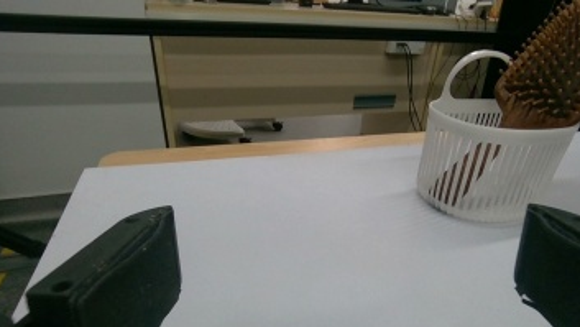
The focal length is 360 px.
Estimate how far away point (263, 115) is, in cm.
149.6
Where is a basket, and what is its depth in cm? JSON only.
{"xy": [488, 165], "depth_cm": 30.4}
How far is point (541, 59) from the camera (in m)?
0.32
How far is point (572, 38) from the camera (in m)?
0.30
